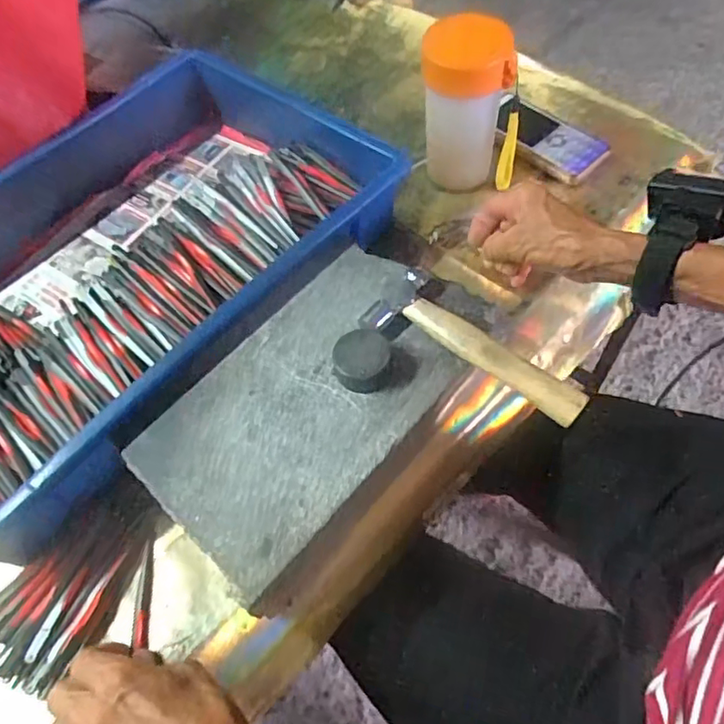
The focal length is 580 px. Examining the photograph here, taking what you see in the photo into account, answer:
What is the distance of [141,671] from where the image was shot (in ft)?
0.973

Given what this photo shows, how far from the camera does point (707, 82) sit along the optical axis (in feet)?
4.531

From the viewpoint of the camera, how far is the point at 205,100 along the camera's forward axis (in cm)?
56.7

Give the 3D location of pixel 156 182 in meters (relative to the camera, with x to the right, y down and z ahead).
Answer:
(-0.204, -0.178, 0.573)

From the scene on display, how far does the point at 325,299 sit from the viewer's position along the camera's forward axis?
42.8 cm

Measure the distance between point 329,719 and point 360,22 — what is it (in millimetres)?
902

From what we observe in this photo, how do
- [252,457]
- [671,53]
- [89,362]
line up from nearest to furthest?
[252,457] → [89,362] → [671,53]

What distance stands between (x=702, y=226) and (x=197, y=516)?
37.0 cm

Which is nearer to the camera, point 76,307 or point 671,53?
point 76,307

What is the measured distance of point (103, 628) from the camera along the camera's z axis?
36.4 cm

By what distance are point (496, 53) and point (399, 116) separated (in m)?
0.199

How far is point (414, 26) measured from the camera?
663mm

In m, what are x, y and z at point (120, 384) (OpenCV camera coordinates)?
(-0.177, 0.017, 0.422)

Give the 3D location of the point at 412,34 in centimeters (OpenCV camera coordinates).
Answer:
(5.7, -37.4, 65.9)

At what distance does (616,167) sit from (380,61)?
300mm

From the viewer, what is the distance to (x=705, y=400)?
101.1 cm

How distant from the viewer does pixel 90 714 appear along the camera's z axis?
0.286m

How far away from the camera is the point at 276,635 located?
1.230 ft

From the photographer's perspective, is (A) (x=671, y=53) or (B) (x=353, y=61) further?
(A) (x=671, y=53)

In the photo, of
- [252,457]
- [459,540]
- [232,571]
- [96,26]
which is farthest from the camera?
[459,540]

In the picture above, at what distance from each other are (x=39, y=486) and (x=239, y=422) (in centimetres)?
12.4

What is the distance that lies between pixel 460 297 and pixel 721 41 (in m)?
1.519

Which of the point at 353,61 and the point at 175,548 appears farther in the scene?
the point at 353,61
